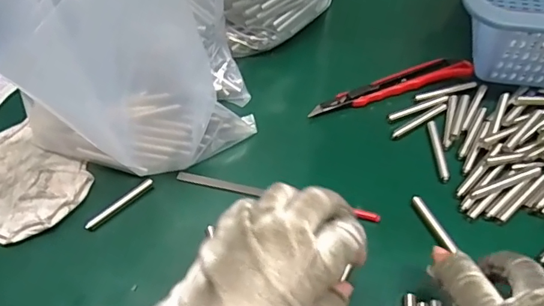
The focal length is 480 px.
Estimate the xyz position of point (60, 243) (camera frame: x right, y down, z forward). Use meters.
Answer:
(-0.160, 0.068, 0.359)

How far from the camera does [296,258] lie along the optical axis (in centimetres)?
23.9

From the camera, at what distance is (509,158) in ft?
1.199

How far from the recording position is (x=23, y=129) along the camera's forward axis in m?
0.420

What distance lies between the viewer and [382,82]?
1.392 feet

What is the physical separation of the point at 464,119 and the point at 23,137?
0.381 meters

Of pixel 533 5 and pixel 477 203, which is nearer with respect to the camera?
pixel 477 203

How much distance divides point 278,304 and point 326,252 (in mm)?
36

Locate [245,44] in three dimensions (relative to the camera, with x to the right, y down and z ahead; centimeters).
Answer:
(-2.6, -10.6, 46.5)

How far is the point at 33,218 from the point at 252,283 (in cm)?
20.6

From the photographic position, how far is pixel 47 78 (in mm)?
284

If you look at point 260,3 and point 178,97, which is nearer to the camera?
point 178,97

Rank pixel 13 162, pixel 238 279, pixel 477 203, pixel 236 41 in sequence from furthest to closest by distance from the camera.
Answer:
pixel 236 41, pixel 13 162, pixel 477 203, pixel 238 279

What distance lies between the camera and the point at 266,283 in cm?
23.1

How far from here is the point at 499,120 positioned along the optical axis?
392 mm

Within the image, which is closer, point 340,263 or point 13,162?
point 340,263

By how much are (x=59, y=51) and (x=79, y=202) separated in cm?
13.4

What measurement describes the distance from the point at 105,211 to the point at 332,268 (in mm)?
199

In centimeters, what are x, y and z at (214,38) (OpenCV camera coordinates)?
(-4.9, -9.7, 40.3)

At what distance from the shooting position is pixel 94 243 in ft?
1.169

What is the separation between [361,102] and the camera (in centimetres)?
42.0

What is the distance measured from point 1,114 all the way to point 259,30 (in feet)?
0.837

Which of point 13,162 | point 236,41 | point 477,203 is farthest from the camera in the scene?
point 236,41
